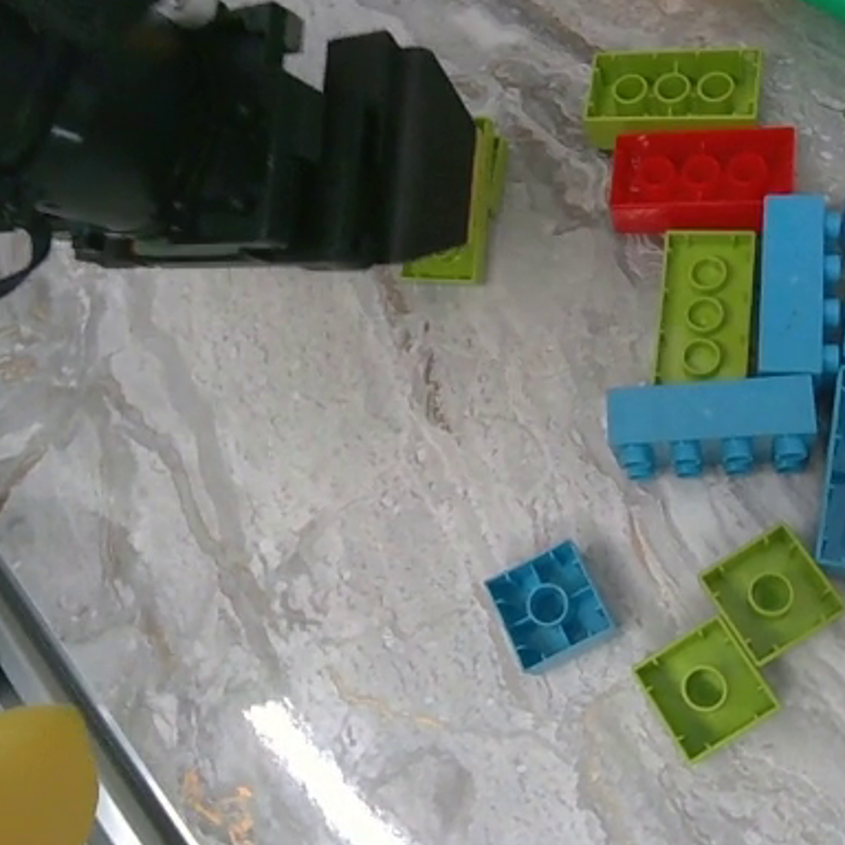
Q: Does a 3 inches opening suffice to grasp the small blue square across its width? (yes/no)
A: Yes.
